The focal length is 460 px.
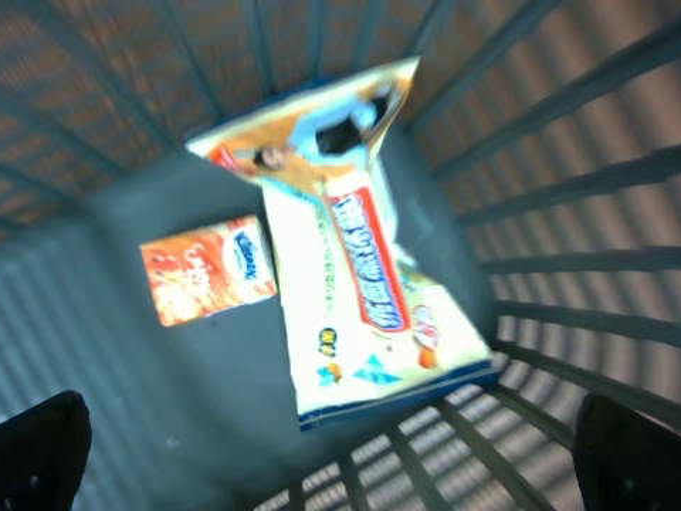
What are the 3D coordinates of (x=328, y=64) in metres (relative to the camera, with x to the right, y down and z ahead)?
(-0.007, -0.109, 0.264)

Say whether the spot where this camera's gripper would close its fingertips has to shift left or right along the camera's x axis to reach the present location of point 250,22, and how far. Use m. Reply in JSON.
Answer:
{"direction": "left", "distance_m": 0.037}

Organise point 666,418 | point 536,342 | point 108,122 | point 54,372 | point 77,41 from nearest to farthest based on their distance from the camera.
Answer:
1. point 77,41
2. point 666,418
3. point 108,122
4. point 536,342
5. point 54,372

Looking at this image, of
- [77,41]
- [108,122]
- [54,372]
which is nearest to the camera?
[77,41]

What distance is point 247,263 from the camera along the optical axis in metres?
0.287

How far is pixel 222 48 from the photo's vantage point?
0.713 ft

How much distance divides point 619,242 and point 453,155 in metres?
0.109

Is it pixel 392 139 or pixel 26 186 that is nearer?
pixel 26 186

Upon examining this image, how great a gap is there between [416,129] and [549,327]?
0.476ft

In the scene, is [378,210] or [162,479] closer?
[378,210]

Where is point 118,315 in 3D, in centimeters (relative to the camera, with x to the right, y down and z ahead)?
(-14.9, 4.1, 30.3)

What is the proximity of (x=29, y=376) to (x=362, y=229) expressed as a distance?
0.800 ft

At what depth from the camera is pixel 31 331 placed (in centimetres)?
29.7

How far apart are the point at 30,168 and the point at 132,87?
0.239 ft

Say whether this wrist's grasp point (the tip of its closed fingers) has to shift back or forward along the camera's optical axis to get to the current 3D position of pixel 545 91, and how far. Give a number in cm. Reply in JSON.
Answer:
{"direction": "forward", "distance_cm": 9.4}

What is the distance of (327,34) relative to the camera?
23.8cm

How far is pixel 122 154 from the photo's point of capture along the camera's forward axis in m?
0.266

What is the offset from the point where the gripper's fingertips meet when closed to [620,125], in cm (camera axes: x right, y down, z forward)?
(10.4, -8.1, 7.2)

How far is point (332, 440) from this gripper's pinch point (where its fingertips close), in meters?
0.237

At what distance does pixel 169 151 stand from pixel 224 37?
105 mm

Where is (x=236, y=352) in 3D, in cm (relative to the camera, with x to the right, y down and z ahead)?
(-7.1, 6.6, 31.2)

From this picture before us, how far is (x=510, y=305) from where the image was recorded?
305 millimetres

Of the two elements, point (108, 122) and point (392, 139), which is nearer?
point (108, 122)

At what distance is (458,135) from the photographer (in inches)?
10.25

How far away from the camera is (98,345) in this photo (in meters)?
0.302

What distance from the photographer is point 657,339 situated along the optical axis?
0.198m

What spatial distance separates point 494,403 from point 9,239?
0.319 metres
